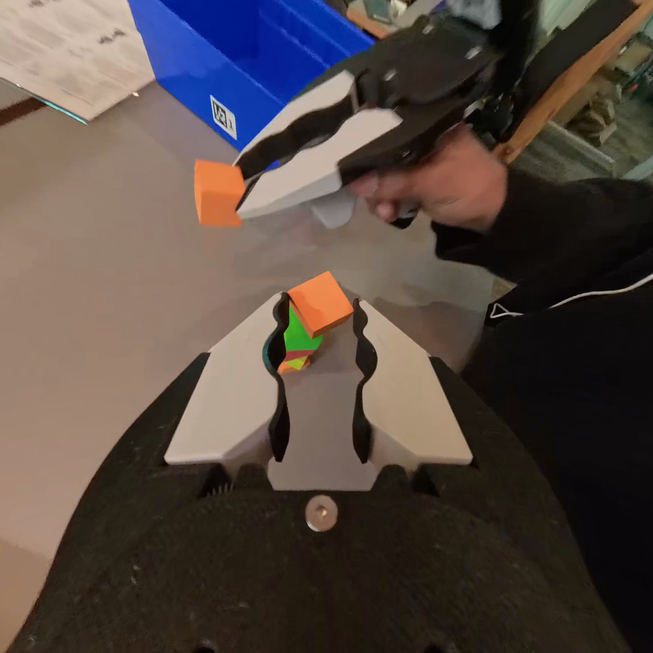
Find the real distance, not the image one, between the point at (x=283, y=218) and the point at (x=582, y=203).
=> 11.2 in.
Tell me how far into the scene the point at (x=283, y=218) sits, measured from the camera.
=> 13.4 in.
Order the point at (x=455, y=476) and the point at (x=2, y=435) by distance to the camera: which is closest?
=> The point at (x=455, y=476).
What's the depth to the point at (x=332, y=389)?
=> 10.8 in.
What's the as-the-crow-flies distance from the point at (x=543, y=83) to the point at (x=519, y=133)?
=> 29.8 in.
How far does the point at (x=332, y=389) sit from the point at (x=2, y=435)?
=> 9.9 in.
